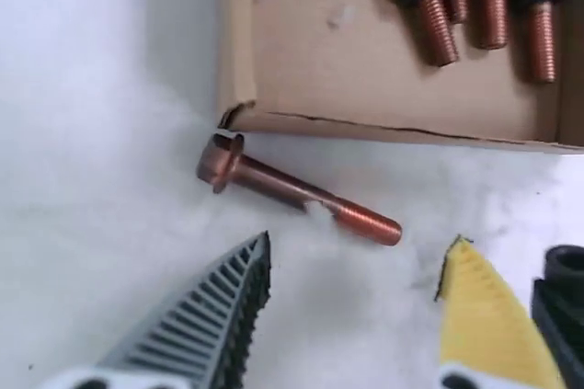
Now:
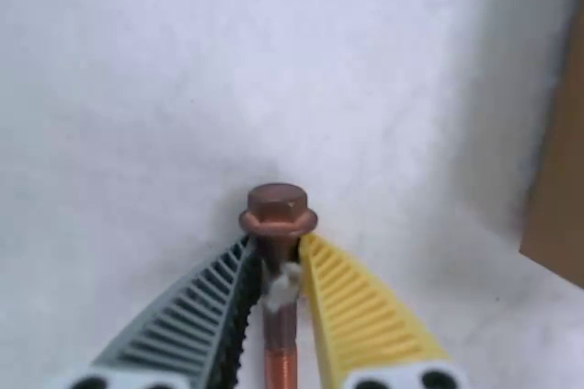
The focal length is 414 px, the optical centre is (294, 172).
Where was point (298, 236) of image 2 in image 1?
moved
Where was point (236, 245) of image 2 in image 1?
on the gripper
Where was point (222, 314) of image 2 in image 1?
on the gripper
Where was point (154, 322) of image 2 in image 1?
on the gripper
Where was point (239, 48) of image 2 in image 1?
out of view
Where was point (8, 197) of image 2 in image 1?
out of view
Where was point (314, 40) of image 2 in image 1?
out of view
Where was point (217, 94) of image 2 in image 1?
out of view
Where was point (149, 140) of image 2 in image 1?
out of view
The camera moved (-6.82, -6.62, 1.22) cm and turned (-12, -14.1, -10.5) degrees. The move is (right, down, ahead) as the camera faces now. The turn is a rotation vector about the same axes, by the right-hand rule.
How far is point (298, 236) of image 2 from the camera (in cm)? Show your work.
Same point in image 1: it moved, so can't triangulate
Depth ≈ 11.7 cm
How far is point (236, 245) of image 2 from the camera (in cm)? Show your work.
Same point in image 1: it moves with the camera, so can't triangulate
Depth ≈ 11.8 cm
